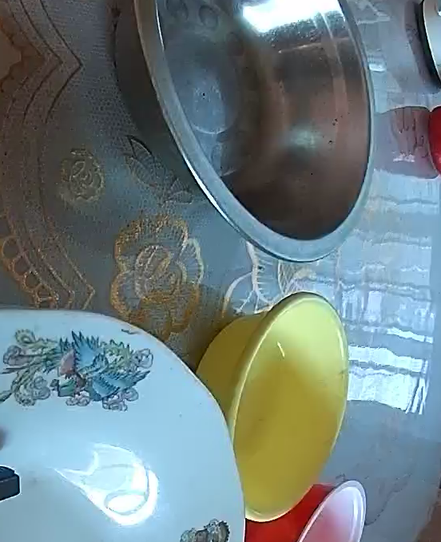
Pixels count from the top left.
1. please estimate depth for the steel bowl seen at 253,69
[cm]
I'd estimate 26.1cm.
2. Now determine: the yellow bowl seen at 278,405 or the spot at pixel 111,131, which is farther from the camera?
The yellow bowl seen at 278,405.
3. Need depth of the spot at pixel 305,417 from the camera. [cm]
About 27.8cm.
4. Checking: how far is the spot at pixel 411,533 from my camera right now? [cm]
Estimated at 67.5cm.
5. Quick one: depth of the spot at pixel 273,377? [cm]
It's roughly 28.1cm from the lens.
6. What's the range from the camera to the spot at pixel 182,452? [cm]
14.8cm from the camera.
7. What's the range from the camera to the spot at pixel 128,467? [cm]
Roughly 14.3cm.
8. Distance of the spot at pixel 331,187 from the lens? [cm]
I'd estimate 25.3cm.
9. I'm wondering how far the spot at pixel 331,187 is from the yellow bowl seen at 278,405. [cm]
Around 12.9cm.
